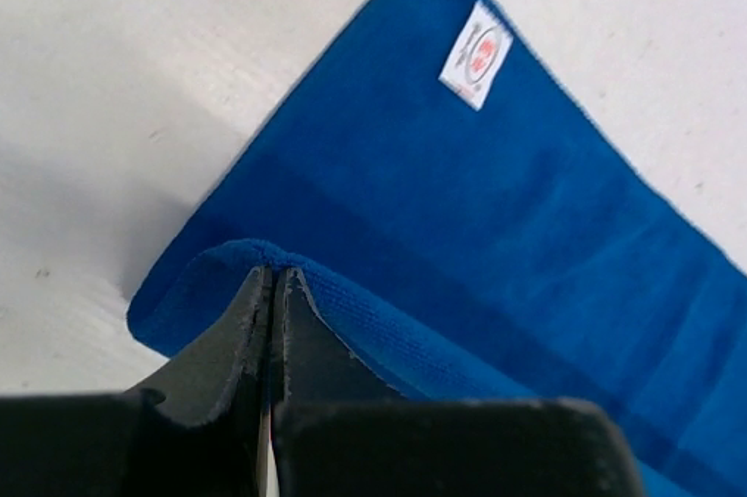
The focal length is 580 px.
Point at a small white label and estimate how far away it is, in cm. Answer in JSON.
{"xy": [480, 52], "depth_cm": 24.2}
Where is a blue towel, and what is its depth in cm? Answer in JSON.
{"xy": [493, 258], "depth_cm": 25.8}
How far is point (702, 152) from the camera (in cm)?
30.2
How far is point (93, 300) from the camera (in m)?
0.202
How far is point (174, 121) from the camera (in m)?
0.203
